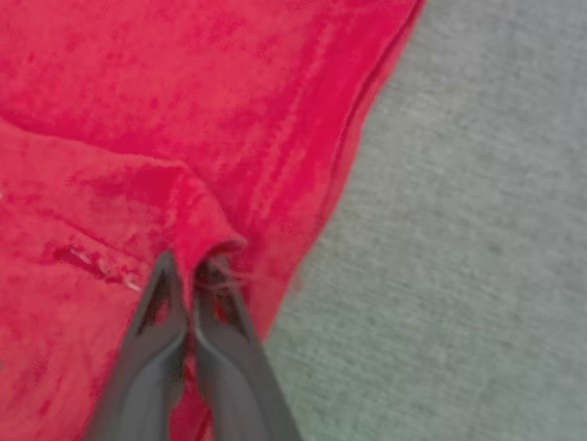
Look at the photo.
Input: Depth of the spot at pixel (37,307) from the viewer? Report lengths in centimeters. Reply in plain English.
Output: The estimated depth of the spot at pixel (37,307) from the camera is 9 cm.
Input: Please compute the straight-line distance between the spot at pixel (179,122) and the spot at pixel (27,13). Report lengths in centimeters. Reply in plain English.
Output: The segment joining the spot at pixel (179,122) and the spot at pixel (27,13) has a length of 5 cm.
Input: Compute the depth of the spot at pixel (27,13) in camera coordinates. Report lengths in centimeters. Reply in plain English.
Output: Seen from the camera, the spot at pixel (27,13) lies at a depth of 11 cm.
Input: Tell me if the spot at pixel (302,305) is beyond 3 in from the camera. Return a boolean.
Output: True
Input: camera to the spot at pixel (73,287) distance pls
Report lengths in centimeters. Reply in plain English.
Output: From the lens, the spot at pixel (73,287) is about 10 cm away.
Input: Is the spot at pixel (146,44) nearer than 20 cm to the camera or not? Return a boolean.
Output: True
